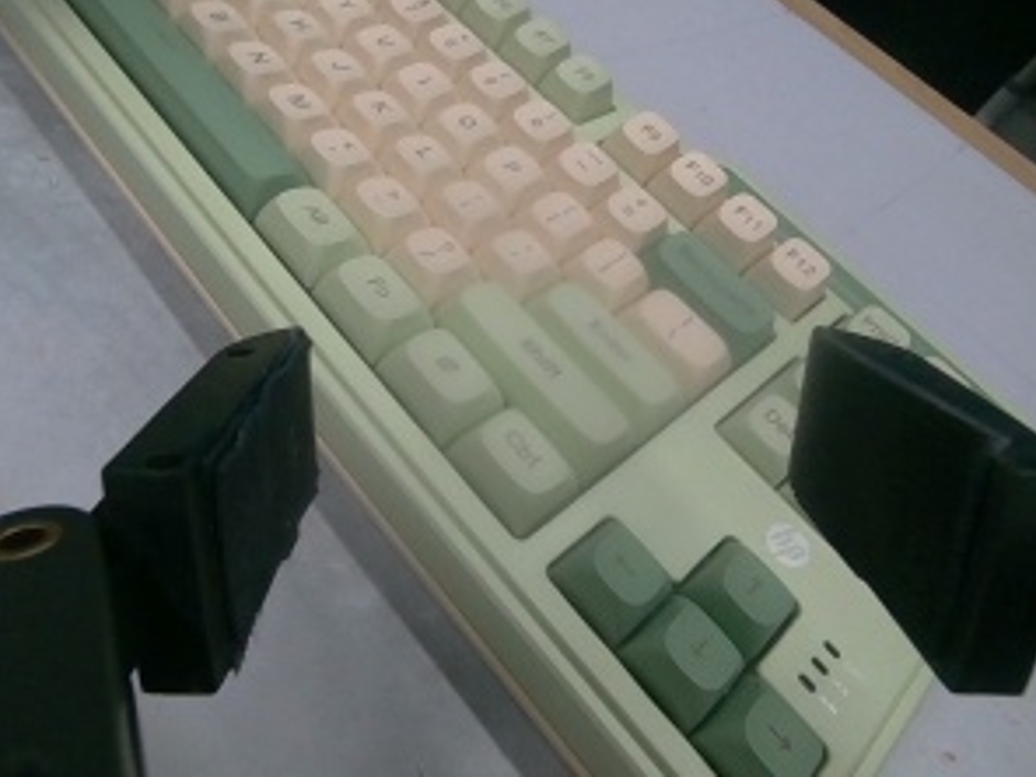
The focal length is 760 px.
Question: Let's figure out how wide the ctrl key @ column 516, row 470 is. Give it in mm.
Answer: 22

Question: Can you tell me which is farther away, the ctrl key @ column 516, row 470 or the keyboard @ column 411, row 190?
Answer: keyboard

